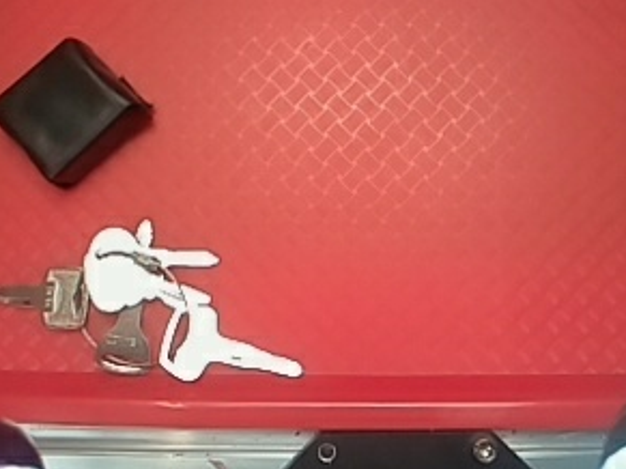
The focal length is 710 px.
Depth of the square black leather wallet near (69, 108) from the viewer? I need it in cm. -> The camera is 30.8 centimetres from the square black leather wallet near (69, 108).
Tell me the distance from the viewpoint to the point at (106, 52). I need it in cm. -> The depth is 32.4 centimetres.
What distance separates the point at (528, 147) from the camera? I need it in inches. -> I'd estimate 12.8 inches.
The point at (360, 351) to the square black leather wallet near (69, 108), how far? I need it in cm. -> I'd say 16.8 centimetres.
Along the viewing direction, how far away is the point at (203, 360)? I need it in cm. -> Around 31.6 centimetres.
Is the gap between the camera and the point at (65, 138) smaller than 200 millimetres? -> No
